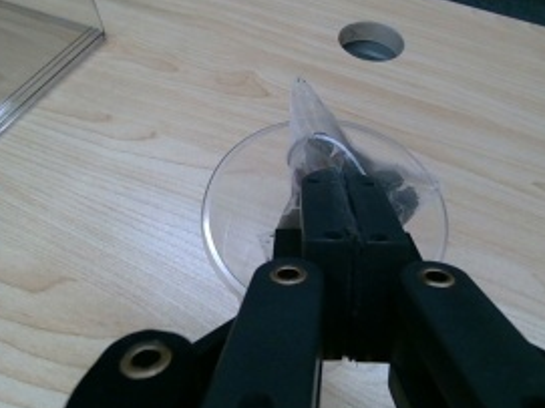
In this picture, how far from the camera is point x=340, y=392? 18.4 cm.
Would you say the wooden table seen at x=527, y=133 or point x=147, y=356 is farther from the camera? The wooden table seen at x=527, y=133.
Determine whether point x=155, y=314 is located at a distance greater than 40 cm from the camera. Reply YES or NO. NO.
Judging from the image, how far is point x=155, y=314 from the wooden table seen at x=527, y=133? 24.5 cm.
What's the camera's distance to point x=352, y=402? 18.2 cm.
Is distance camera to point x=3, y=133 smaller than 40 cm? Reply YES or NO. YES.
